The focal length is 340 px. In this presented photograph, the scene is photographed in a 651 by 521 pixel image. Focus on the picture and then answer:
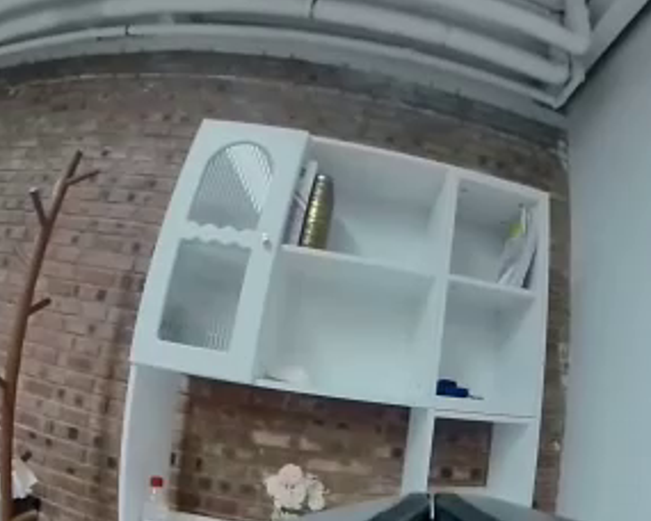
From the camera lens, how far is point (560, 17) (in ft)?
3.851

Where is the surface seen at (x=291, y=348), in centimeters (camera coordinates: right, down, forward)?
(-10.5, 25.1, 100.0)

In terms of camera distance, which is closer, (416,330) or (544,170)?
(416,330)

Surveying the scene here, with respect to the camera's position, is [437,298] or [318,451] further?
[318,451]

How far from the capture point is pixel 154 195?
1.282 metres

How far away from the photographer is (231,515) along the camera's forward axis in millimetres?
907

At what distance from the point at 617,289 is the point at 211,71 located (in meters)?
1.801

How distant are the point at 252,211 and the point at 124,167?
793 mm

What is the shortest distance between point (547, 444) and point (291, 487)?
88.6 centimetres

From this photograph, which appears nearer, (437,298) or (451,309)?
(437,298)

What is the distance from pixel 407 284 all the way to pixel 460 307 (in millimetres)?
232

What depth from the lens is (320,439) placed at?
3.186 feet

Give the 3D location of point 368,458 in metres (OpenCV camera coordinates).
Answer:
(0.108, 0.600, 0.943)

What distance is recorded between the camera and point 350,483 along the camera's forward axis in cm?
92.0

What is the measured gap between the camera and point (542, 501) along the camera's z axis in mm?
846

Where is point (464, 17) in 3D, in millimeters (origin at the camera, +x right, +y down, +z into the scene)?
(479, -988, 1193)

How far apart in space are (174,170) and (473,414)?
1.292 metres

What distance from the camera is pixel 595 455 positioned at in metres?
0.755

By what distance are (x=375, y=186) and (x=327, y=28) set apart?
767mm

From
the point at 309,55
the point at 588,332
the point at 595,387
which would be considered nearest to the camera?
the point at 595,387

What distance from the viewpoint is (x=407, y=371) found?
0.959 m

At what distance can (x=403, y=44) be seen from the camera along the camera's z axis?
4.291ft

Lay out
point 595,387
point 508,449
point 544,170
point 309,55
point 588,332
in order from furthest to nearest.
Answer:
1. point 309,55
2. point 544,170
3. point 588,332
4. point 595,387
5. point 508,449
